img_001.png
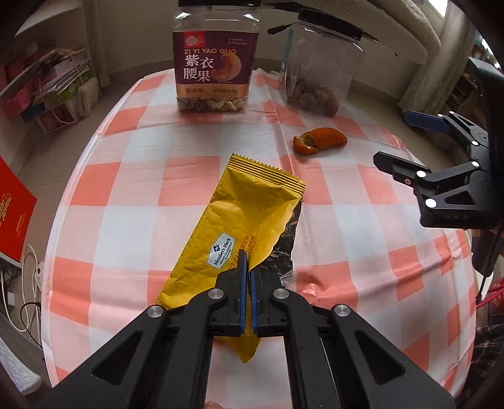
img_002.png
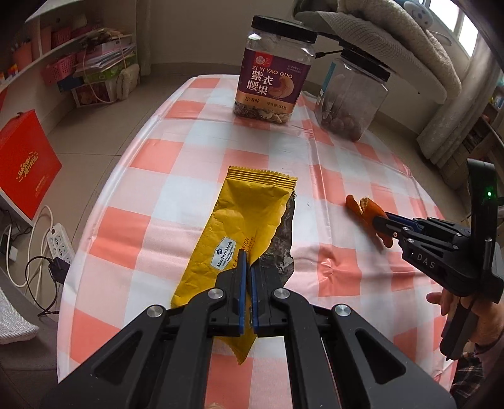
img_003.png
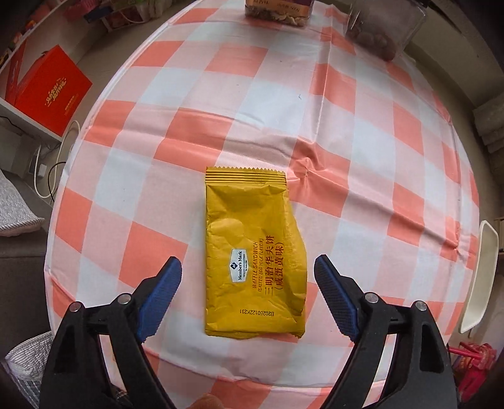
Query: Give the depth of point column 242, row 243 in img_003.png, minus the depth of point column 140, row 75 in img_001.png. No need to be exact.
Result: -26 inches
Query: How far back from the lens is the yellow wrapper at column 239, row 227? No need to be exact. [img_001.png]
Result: roughly 5 inches
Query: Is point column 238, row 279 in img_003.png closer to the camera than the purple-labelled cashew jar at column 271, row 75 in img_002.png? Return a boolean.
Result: true
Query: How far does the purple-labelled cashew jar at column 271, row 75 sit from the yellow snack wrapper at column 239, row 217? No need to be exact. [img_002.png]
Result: roughly 8 inches
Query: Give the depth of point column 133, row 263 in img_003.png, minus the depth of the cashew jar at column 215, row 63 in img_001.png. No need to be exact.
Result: -1 inch
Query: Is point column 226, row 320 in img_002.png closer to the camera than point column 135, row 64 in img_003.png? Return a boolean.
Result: true
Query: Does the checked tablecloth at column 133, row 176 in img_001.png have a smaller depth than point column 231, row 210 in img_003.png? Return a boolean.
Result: false
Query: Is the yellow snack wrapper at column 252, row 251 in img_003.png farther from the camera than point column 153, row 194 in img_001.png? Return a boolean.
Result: false
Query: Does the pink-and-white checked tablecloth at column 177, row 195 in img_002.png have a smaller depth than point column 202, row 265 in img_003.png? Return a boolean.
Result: false
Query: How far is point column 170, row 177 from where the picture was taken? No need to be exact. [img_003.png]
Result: roughly 6 inches
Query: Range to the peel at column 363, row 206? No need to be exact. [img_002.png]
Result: roughly 8 inches
